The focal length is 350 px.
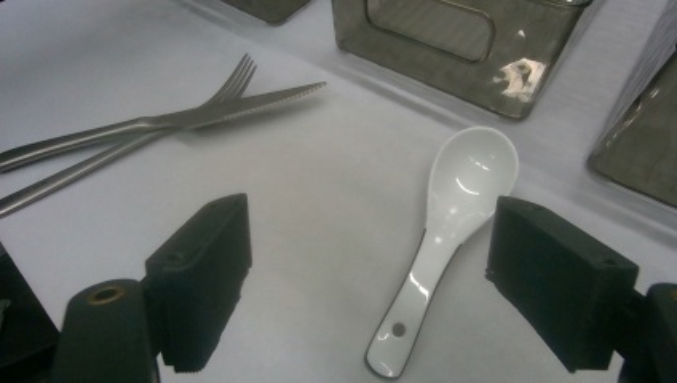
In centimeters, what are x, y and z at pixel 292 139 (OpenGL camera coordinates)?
(-2.9, 3.4, -22.6)

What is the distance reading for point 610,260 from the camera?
0.215ft

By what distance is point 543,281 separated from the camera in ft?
0.253

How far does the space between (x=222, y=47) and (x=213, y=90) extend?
0.052 meters

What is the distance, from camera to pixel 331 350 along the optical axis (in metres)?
0.157

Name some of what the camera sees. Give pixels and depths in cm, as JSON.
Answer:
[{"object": "white spoon", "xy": [446, 240], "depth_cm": 16.8}]

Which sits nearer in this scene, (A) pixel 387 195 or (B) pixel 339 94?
(A) pixel 387 195

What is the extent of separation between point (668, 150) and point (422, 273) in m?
0.126

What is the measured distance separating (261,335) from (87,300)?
114mm

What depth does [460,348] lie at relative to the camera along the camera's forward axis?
0.502 feet

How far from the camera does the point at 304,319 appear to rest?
16.5cm

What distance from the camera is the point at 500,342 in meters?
0.153

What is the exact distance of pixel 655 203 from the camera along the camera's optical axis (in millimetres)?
181

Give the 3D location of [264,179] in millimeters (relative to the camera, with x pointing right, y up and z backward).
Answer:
(-45, 7, -211)

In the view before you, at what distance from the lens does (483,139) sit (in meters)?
0.187

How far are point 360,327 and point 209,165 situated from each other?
13.5 cm

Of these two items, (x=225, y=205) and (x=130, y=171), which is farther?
(x=130, y=171)

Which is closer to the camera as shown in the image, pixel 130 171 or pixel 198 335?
pixel 198 335
